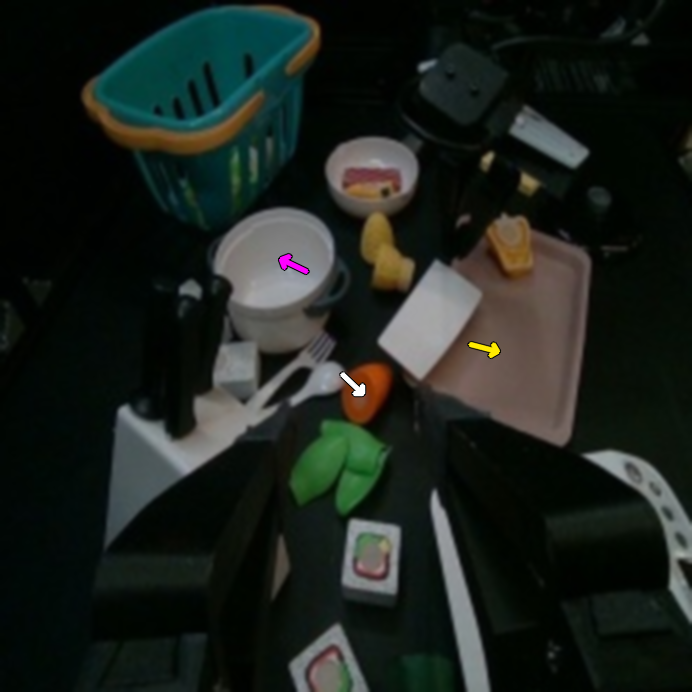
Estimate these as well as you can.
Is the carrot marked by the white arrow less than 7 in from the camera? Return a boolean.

False

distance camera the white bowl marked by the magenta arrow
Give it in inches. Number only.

20.0

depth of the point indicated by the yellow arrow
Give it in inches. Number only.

17.6

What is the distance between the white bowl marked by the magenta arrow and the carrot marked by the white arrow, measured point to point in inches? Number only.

7.0

